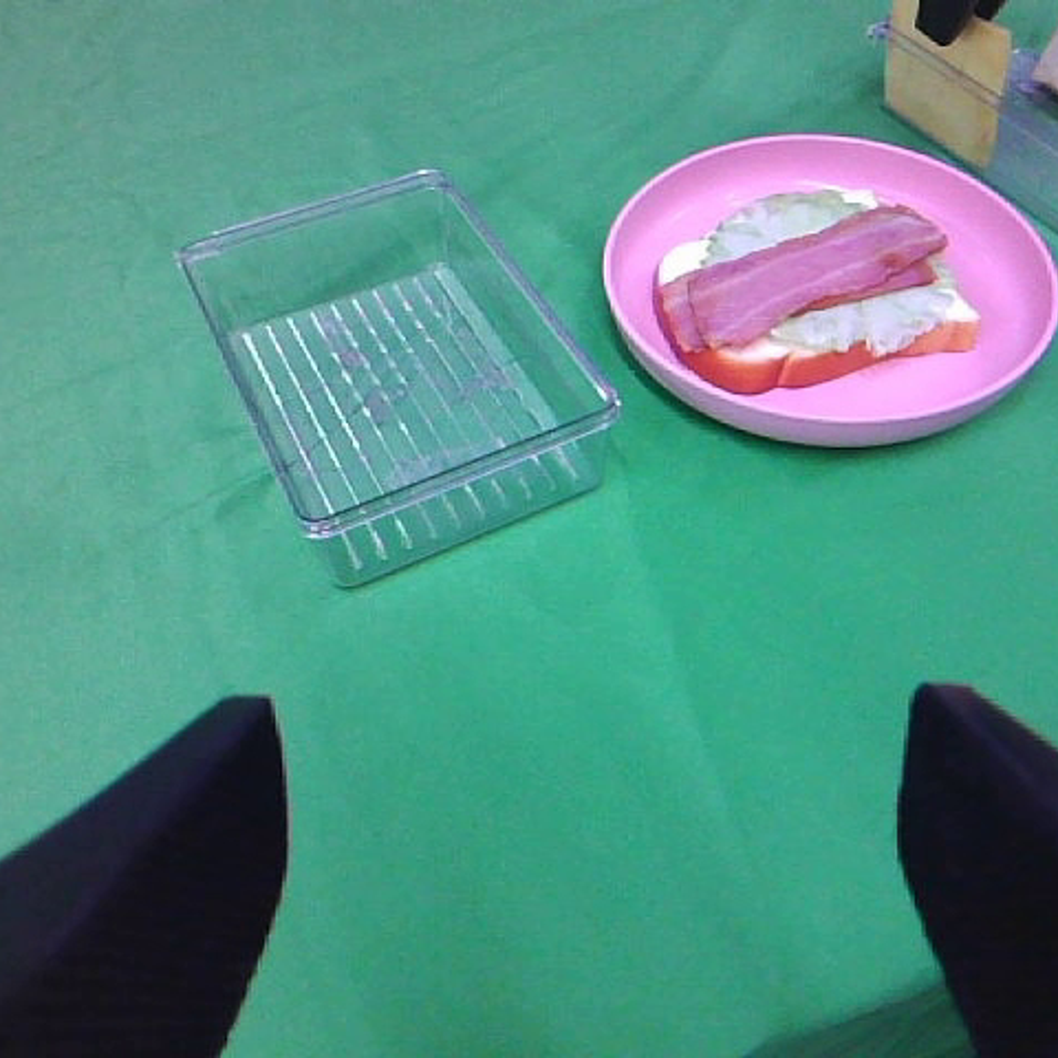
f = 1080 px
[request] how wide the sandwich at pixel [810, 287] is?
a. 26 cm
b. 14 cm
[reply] b
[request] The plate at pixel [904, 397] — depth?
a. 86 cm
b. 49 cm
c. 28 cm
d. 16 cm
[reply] b
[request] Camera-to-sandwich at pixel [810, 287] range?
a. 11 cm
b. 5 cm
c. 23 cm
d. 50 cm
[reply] d
